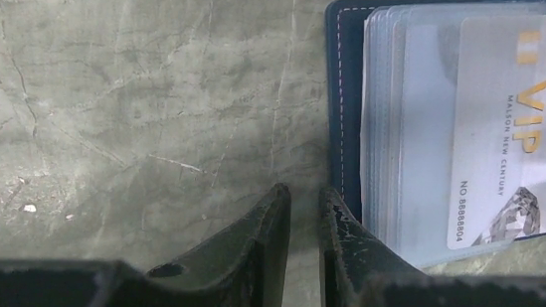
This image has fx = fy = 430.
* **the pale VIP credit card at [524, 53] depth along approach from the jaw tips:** 0.036m
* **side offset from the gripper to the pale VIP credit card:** Right 0.076m
